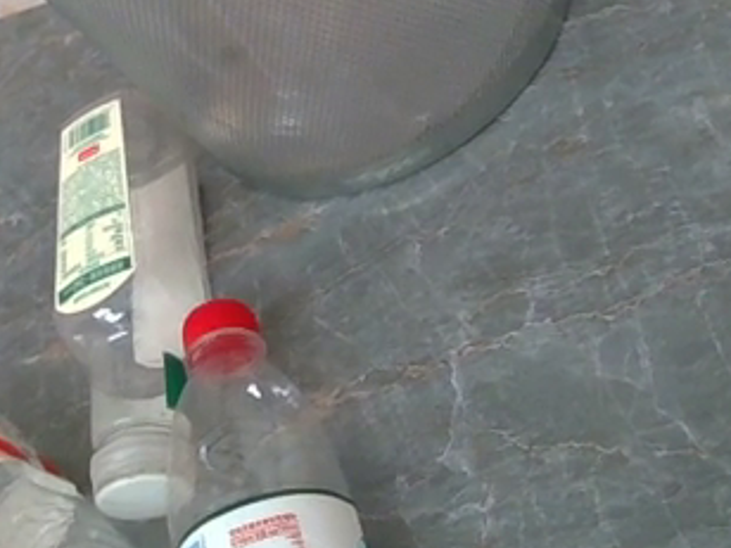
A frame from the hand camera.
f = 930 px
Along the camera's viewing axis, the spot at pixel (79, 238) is 40.9 cm out.
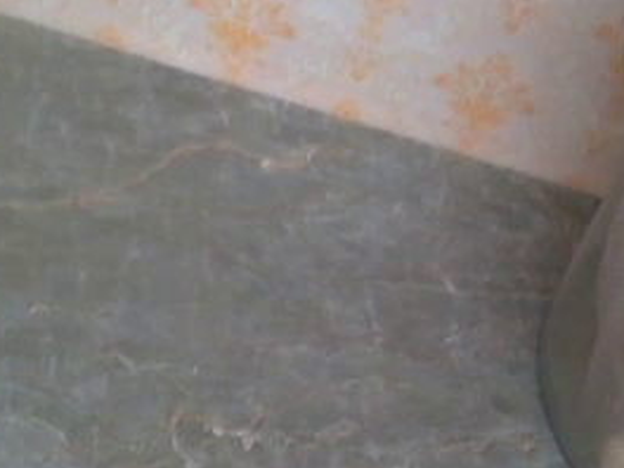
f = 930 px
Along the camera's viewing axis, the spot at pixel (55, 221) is 45.6 cm out.
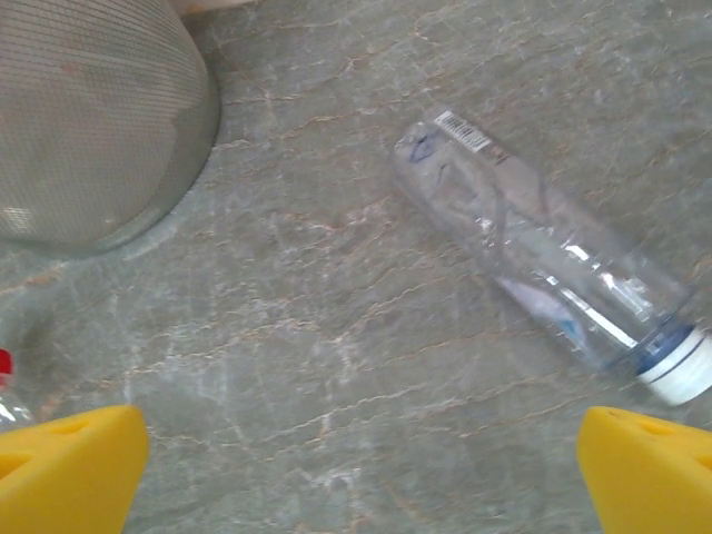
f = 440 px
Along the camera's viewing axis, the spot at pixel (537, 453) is 21.6 cm out.
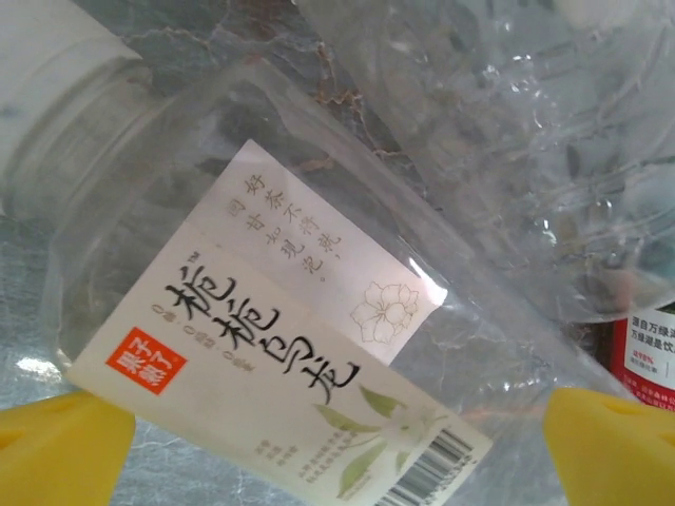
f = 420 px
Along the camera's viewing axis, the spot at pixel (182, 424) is 8.4 cm out.
